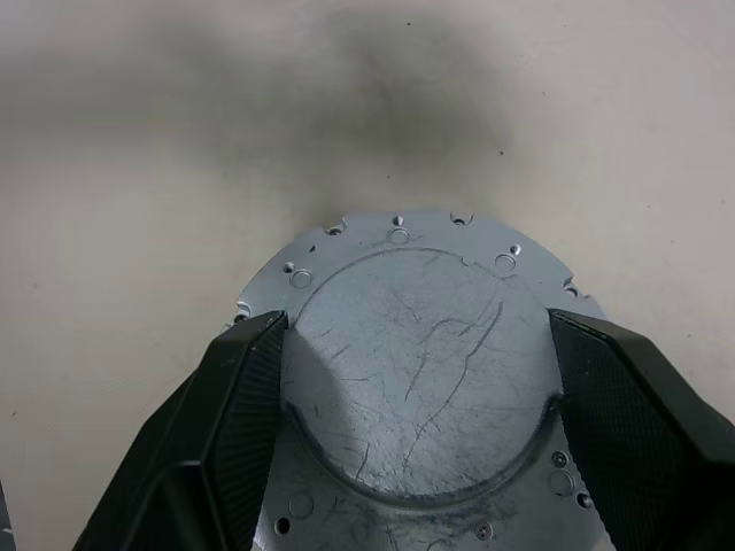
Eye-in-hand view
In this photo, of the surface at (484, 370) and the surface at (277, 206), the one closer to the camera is the surface at (484, 370).
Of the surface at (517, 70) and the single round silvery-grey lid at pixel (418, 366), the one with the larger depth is the surface at (517, 70).
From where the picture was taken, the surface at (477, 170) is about 17.0 centimetres away.
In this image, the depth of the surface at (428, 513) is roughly 8.1 centimetres.
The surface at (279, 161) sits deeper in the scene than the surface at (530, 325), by 7.4 centimetres.
